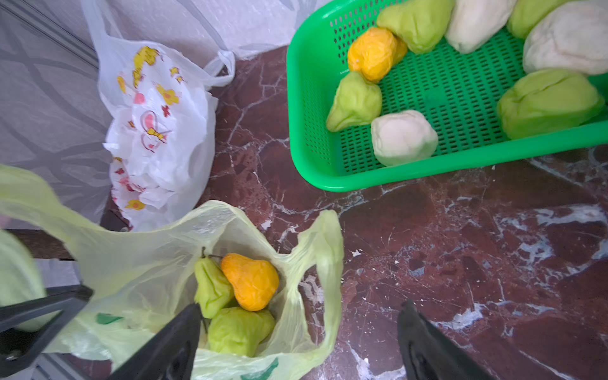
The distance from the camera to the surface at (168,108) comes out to 35.1 cm.
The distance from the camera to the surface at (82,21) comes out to 50.4 cm.
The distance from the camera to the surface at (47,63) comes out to 52.7 cm.
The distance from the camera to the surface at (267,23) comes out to 46.3 cm.
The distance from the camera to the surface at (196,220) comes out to 27.5 cm.
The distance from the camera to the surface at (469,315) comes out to 24.3 cm.
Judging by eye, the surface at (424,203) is 28.9 cm from the camera.
